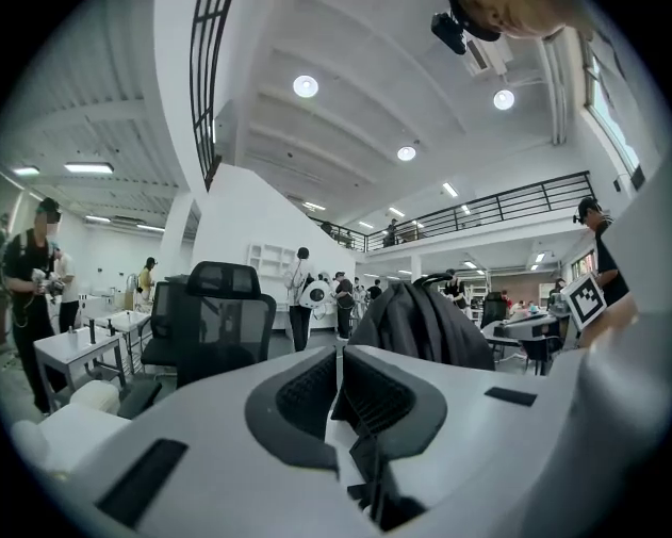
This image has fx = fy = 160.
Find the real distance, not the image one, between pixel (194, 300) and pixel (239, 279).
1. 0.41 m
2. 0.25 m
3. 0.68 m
2. 0.25 m

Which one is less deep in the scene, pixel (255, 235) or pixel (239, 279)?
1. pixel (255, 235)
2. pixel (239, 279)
2. pixel (239, 279)

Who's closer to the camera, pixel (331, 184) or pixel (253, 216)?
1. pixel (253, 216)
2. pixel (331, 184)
1. pixel (253, 216)

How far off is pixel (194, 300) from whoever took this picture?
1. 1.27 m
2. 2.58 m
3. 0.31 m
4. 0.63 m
4. 0.63 m

